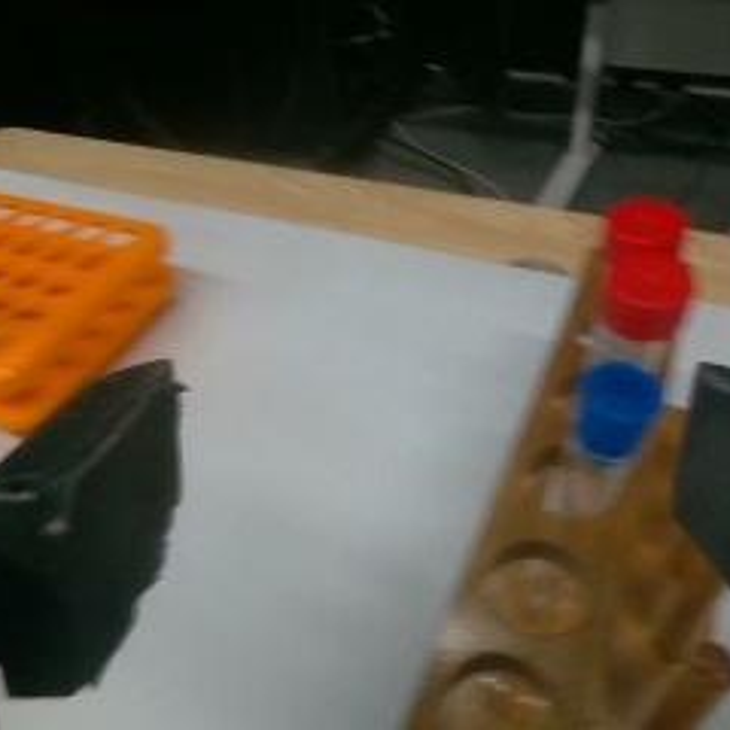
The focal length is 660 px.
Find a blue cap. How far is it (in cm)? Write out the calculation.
Location: (618, 396)
Edges: (608, 461), (627, 363)
Apparent size = √((627 - 608)² + (461 - 363)²) = 100 px
True size ≈ 2.1 cm
Depth = focal length · true size / apparent size = 660 · 2.1 / 100 = 13.9 cm
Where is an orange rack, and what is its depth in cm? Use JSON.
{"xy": [68, 275], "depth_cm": 32.3}
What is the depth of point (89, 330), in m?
0.323
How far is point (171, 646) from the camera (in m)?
0.233
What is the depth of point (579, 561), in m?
0.150
